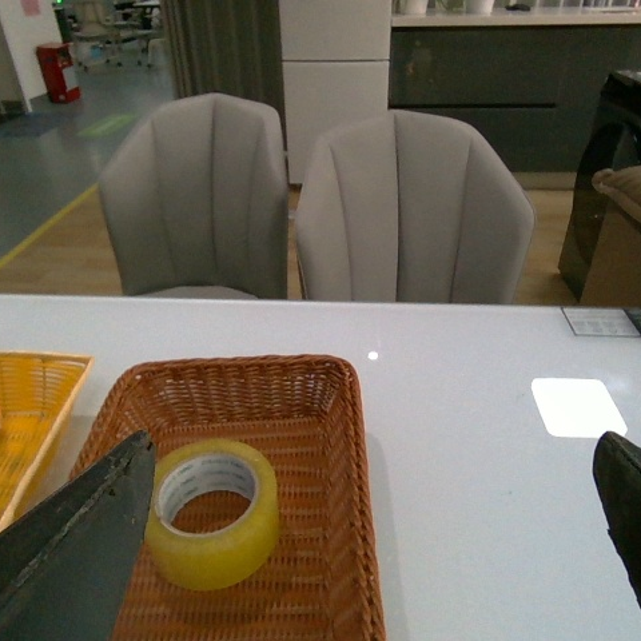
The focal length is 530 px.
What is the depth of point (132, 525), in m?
0.09
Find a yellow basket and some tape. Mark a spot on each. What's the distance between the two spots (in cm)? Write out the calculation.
Yellow basket: at (34, 386), depth ≈ 59.2 cm
Tape: at (210, 560), depth ≈ 38.1 cm
Offset across the image ≈ 26.6 cm
Depth offset = 59.2 - 38.1 = 21.1 cm
Straight-line distance = sqrt(offset across the image^2 + depth offset^2) = sqrt(26.6^2 + 21.1^2) = 34.0 cm
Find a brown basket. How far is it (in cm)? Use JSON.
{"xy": [293, 406], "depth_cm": 57.0}
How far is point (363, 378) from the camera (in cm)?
64.9
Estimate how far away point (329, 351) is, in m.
0.70
